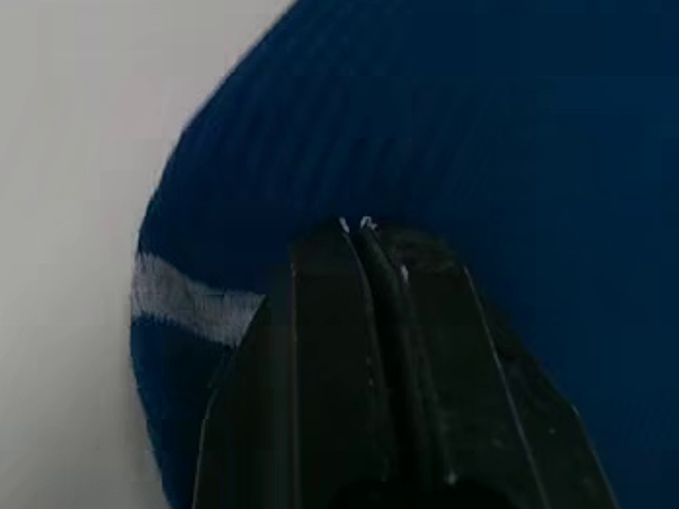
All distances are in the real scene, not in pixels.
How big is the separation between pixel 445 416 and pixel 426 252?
21 millimetres

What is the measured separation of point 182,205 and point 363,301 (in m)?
0.034

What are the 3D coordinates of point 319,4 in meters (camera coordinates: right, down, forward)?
(-0.003, -0.038, 0.113)

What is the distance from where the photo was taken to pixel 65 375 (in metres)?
0.098

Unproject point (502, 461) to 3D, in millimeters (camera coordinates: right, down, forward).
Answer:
(12, 15, 60)

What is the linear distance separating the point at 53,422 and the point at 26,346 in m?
0.011

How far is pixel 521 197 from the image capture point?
103 millimetres

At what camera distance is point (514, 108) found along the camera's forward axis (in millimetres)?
109

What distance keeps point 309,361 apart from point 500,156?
52 millimetres

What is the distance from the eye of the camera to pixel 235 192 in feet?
0.311

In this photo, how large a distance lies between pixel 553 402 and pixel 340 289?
0.021 meters

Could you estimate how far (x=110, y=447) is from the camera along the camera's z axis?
95mm

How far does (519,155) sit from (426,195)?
16 mm

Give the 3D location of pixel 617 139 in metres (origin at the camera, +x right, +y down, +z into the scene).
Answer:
(0.039, -0.016, 0.110)

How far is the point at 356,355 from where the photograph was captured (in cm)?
6.6

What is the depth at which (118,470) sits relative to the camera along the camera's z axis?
0.095 metres

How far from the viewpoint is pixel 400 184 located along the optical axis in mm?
100

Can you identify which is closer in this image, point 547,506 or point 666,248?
point 547,506

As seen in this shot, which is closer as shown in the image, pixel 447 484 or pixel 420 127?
pixel 447 484

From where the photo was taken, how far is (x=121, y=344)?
9.7cm
